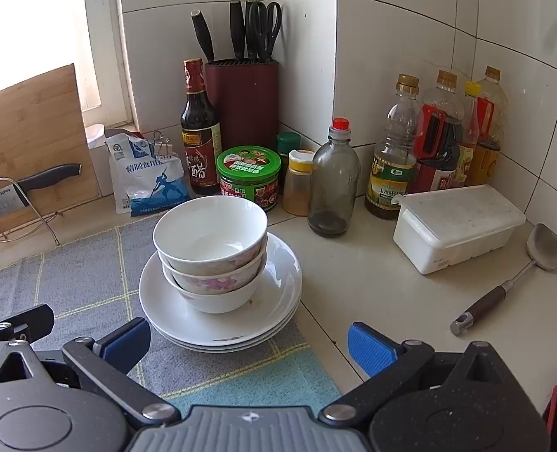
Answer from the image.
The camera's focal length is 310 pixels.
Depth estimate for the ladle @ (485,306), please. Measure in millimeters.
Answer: Looks like 326 millimeters.
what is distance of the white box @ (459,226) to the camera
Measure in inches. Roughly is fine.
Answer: 14 inches or so.
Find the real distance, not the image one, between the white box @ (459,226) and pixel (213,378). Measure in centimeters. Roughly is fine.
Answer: About 36 centimeters, straight-line.
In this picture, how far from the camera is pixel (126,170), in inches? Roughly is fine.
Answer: Depth: 19 inches.
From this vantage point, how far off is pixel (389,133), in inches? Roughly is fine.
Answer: It's roughly 17 inches from the lens.
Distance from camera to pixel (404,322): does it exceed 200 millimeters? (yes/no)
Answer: yes
